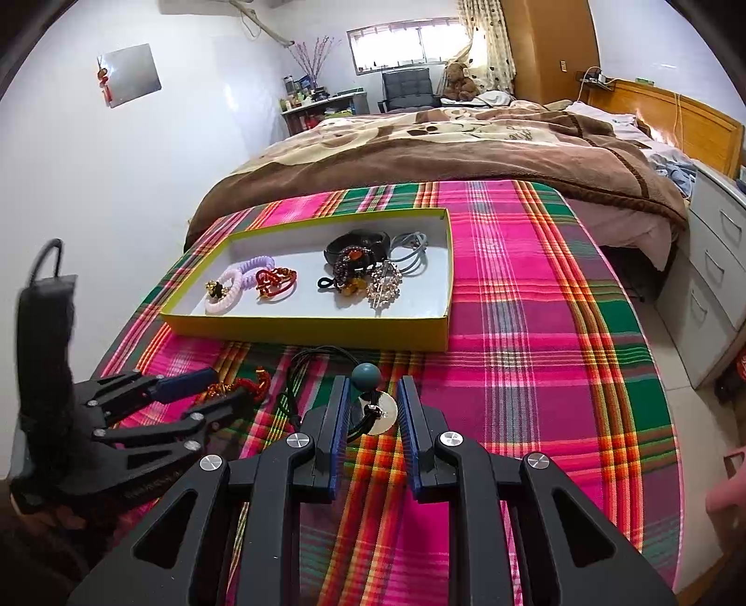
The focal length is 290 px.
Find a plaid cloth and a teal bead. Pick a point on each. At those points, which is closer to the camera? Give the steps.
Plaid cloth: at (548, 365), depth ≈ 16.0 cm
Teal bead: at (366, 377), depth ≈ 12.2 cm
Comparison: 12.2 < 16.0
Closer to the camera: teal bead
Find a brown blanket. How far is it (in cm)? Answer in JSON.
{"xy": [568, 152], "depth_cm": 59.6}
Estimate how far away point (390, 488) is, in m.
0.132
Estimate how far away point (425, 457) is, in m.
0.071
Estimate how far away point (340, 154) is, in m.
0.785
